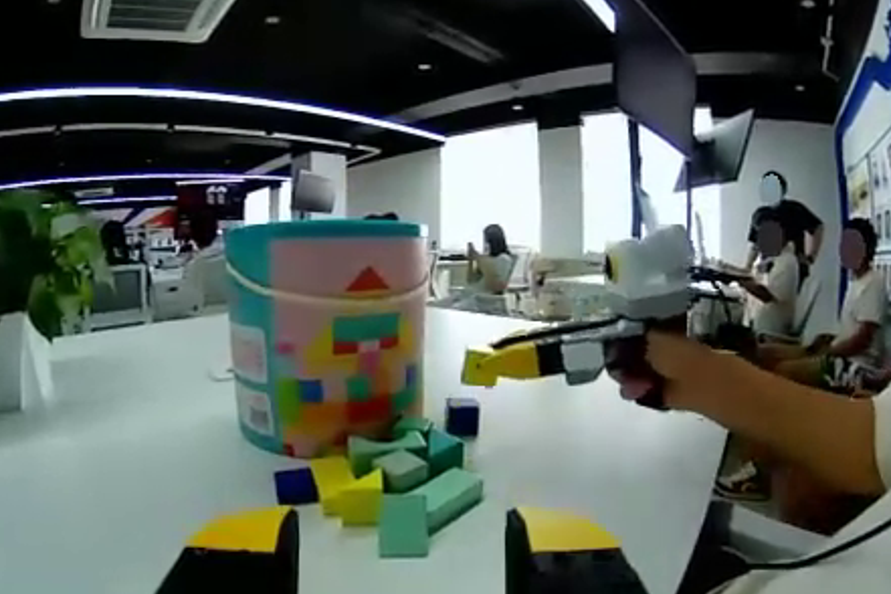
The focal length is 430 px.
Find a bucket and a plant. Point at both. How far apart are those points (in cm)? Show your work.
Bucket: at (326, 291), depth ≈ 32.9 cm
Plant: at (51, 279), depth ≈ 41.2 cm
Offset across the image ≈ 38.3 cm
Depth offset = 41.2 - 32.9 = 8.3 cm
Total distance = √(offset across the image² + depth offset²) = √(38.3² + 8.3²) = 39.2 cm
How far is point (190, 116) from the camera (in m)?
4.46
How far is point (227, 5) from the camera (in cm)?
188.7
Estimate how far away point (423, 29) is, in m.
2.99
